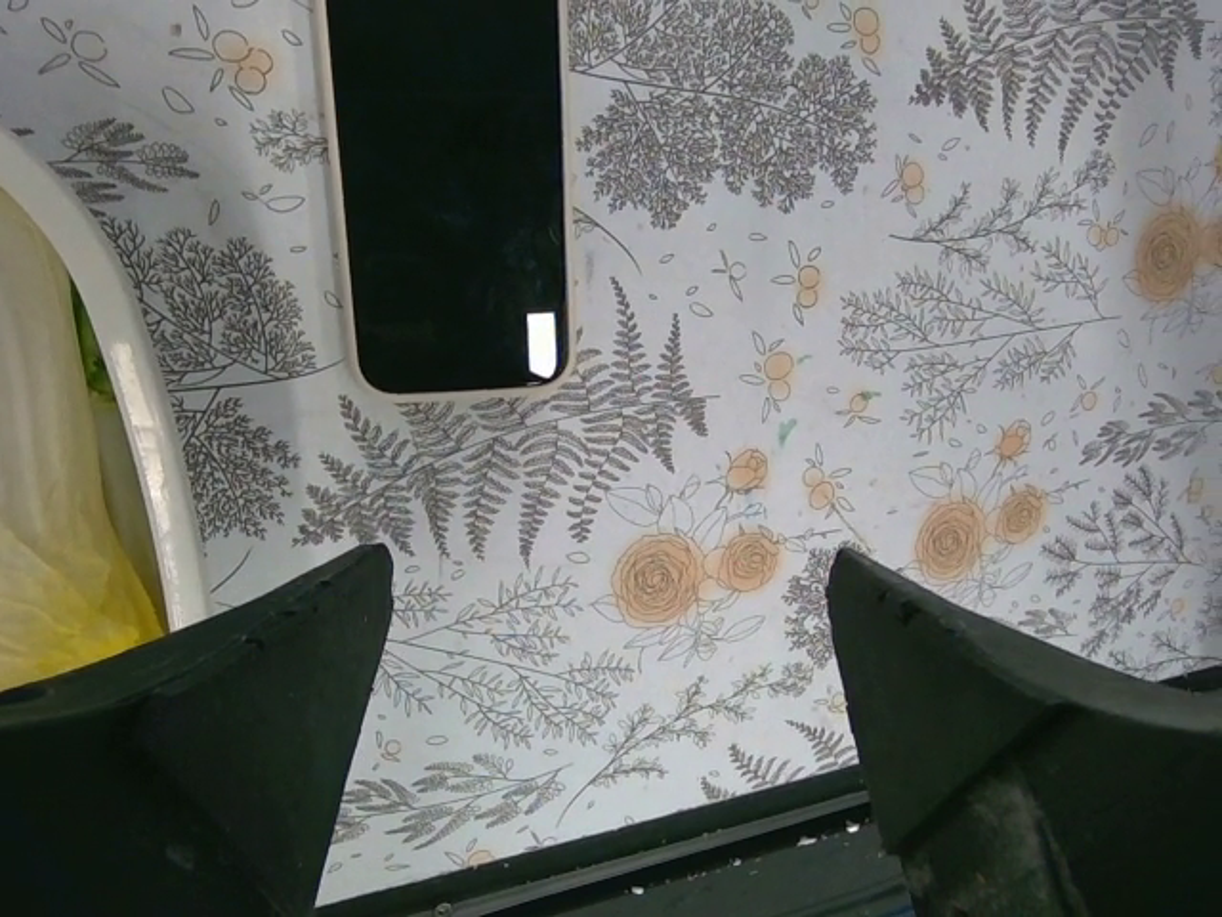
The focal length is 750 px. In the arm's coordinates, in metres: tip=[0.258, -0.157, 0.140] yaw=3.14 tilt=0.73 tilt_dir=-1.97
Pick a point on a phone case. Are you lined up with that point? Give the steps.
Phone case: pixel (545, 390)
Going straight down, the gripper lands at: (490, 449)
Error right in the image ≈ 0.017 m
Error up in the image ≈ 0.023 m
Image right, in the arm's axes = (cos(yaw), sin(yaw)) = (cos(3.14), sin(3.14)) = (-1.000, 0.002)
Image up, in the arm's axes = (-sin(yaw), cos(yaw)) = (-0.002, -1.000)
Move = error right · image right + error up · image up = 0.017 · (-1.000, 0.002) + 0.023 · (-0.002, -1.000) = (-0.017, -0.023) m
Goal = tip + move = (0.258, -0.157) + (-0.017, -0.023) = (0.241, -0.180) m
Distance to move = √((-0.017)² + (-0.023)²) = 0.029 m
Lined up (within 0.02 m)? 0.029 ≥ 0.02, so no
